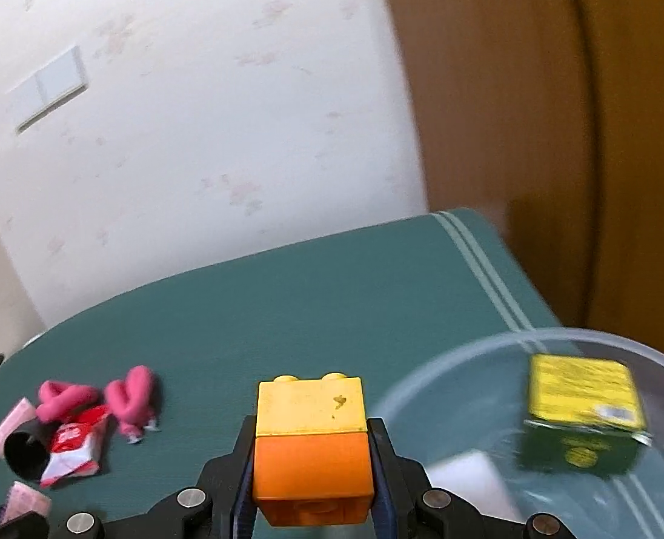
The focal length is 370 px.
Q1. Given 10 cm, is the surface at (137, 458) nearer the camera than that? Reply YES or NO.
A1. NO

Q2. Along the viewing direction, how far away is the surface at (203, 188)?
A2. 59.1 cm

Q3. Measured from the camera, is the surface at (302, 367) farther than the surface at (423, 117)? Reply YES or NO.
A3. NO

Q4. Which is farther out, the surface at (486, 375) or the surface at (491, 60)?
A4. The surface at (491, 60)

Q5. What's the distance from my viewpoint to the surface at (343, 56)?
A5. 53.3 cm

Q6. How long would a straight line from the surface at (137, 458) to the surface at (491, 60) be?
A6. 45.6 cm

